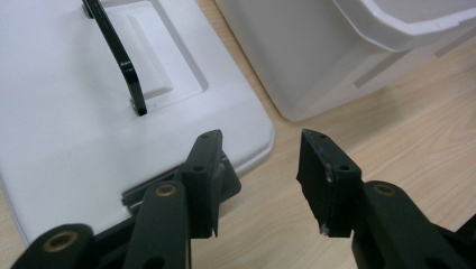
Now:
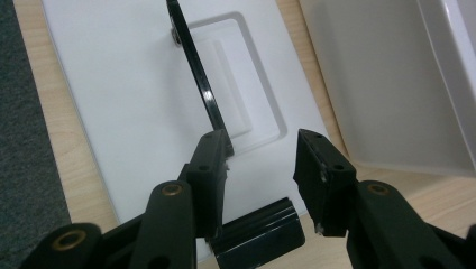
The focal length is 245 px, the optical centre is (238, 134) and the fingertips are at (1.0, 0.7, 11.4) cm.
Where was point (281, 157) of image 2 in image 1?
[205, 111]
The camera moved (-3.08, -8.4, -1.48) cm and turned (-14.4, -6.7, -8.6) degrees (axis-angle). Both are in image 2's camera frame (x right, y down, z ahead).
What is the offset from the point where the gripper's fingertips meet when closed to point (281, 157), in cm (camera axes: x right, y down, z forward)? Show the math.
Same point in image 1: (205, 111)
Lens distortion: small
With the camera's turn undone = (205, 111) rotated by (14.4, 6.7, 8.6) degrees = (242, 44)
Disparity in y = 44 - 157 = -113 px
Pixels from centre = 44 - 134 = -90 px
Depth = (focal length * move down - pixels from centre * move ahead) / disparity = (245 * (-8.4) - (-90) * (-1.48)) / (-113) = (-2058 - 133.2) / (-113) = -2191.2 / (-113) = 19.4 cm
Right of the camera = (x - centre x) * depth / focal length = (281 - 238) * 19.4 / 245 = 3.4 cm
Down from the camera = (y - centre y) * depth / focal length = (157 - 134) * 19.4 / 245 = 1.8 cm
Offset = (right, down, depth) - fingertips = (3.4, 1.8, 19.4) - (1.0, 0.7, 11.4) = (2.4, 1.1, 8.0) cm
Between the fingers? no
